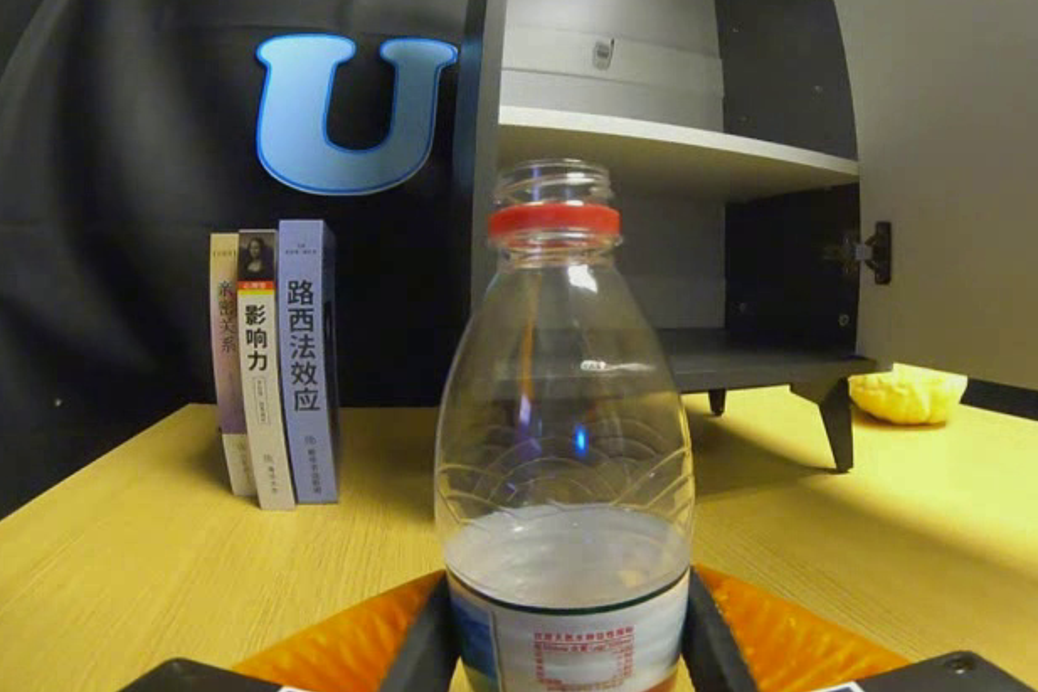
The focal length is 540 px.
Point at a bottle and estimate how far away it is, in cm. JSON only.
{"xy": [564, 477], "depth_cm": 10.1}
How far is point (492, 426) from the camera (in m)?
0.106
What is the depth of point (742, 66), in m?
0.632
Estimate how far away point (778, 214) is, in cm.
57.9
